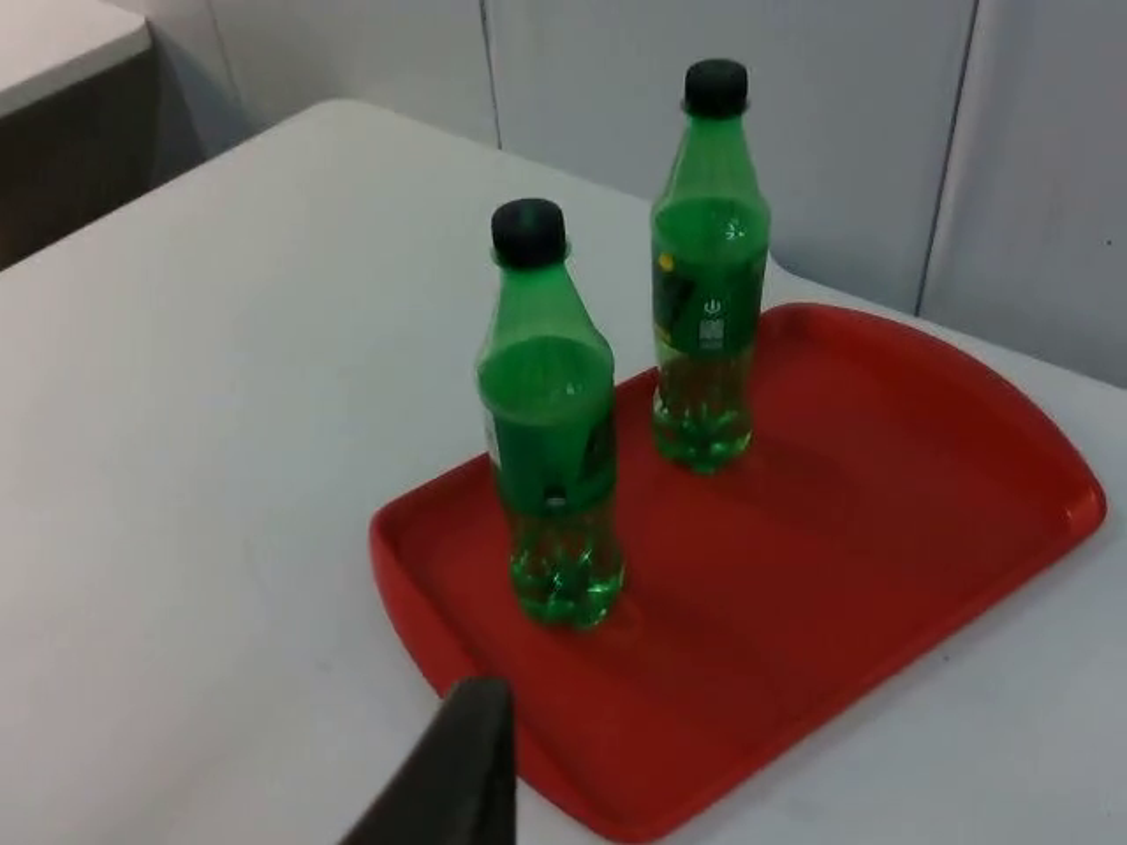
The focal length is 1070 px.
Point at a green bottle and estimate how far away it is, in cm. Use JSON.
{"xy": [546, 361], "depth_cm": 45.6}
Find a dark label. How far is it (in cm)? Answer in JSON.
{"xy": [707, 303], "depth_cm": 55.5}
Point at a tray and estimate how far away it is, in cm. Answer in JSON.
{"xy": [902, 488], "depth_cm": 62.6}
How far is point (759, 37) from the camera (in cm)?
72.8
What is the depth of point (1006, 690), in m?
0.530
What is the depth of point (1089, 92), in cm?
61.4
